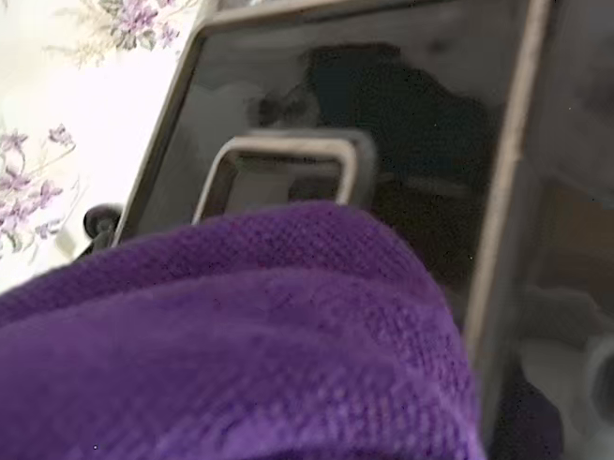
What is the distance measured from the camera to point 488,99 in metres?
0.120

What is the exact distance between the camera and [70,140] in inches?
27.30

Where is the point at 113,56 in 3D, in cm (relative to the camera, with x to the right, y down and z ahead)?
(-19.8, -17.7, 69.8)

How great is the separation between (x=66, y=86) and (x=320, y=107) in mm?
587

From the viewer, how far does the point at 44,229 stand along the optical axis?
69.4 cm

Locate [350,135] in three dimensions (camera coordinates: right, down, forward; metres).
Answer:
(0.011, -0.021, 0.148)

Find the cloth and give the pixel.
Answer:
(83, 413)

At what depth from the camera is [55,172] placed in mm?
691

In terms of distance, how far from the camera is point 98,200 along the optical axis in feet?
2.333

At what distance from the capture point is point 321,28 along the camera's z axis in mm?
170

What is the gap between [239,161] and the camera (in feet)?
0.586

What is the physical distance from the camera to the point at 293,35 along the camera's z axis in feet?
0.589
